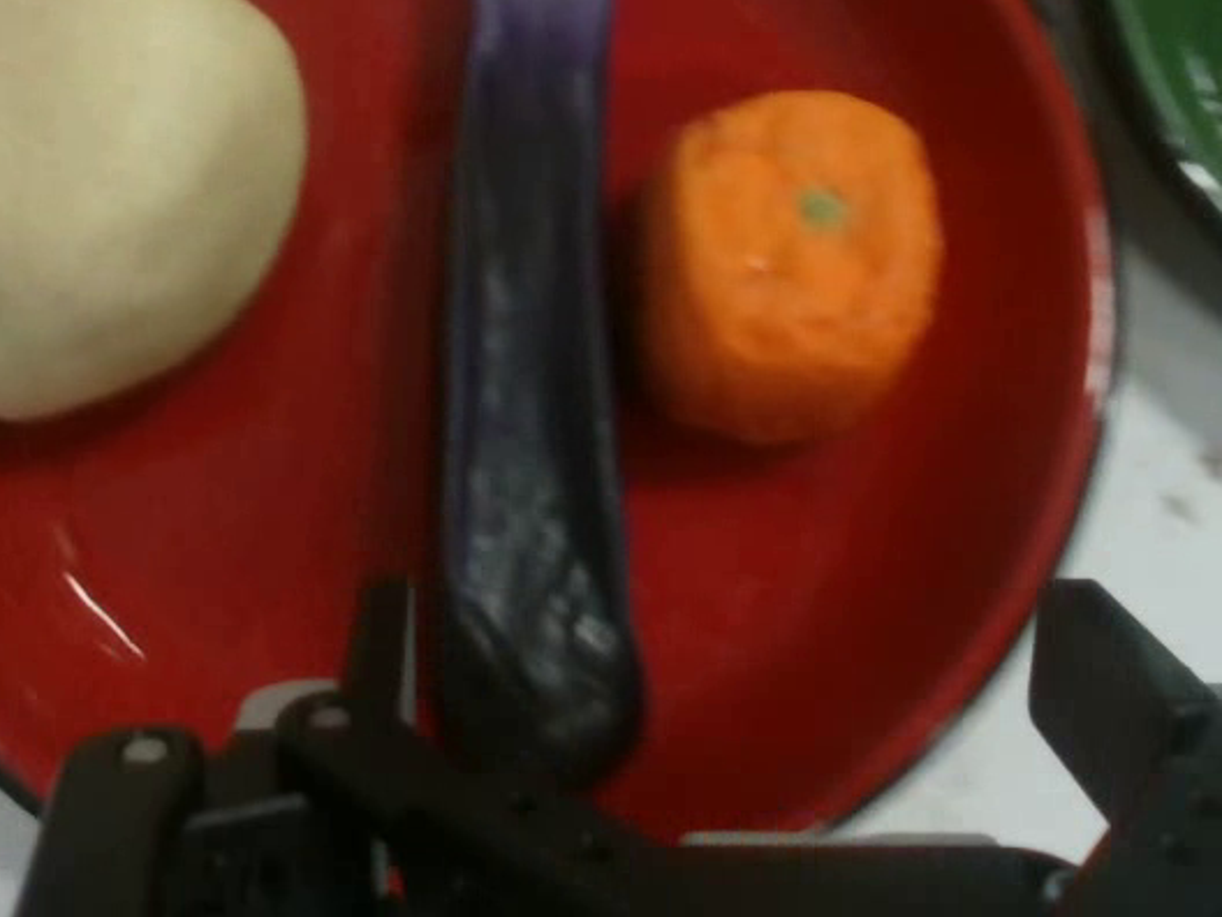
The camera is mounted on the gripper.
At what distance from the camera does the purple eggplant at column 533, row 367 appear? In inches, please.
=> 9.9 in
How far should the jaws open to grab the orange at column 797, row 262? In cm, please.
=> 5.3 cm
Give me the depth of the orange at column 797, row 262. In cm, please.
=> 24.2 cm
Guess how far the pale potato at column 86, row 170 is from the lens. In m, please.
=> 0.243 m
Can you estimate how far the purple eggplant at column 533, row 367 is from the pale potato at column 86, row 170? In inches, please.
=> 3.3 in
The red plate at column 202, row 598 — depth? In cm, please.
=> 28.1 cm
